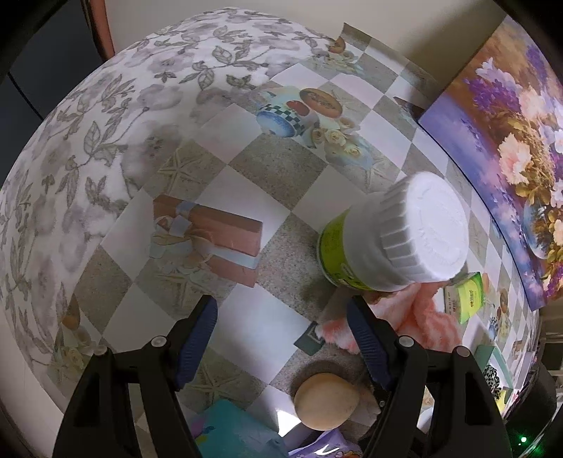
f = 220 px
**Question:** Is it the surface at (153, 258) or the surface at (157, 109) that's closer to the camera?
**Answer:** The surface at (153, 258)

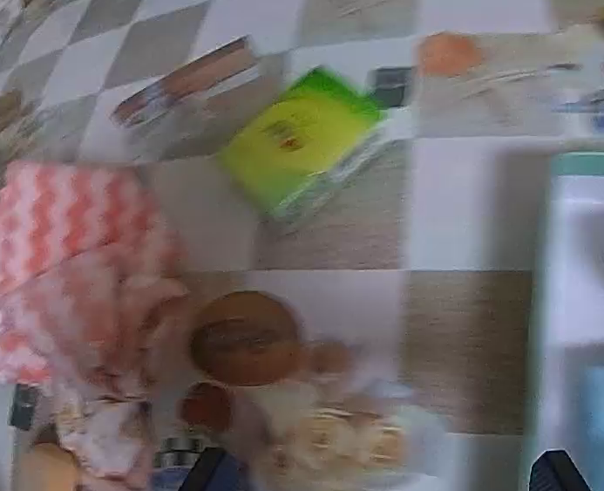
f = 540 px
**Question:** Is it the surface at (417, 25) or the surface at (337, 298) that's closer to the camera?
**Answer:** The surface at (337, 298)

